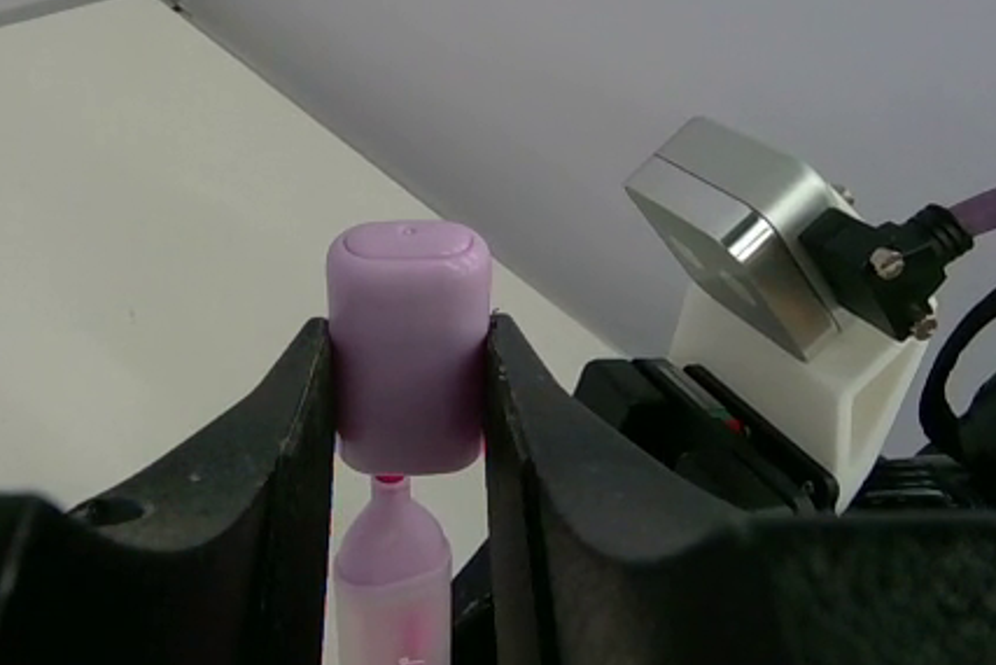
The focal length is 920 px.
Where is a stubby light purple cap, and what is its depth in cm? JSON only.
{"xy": [407, 283], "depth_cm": 12.8}
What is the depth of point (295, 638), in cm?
9.2
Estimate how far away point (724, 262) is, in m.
0.181
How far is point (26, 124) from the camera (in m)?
0.666
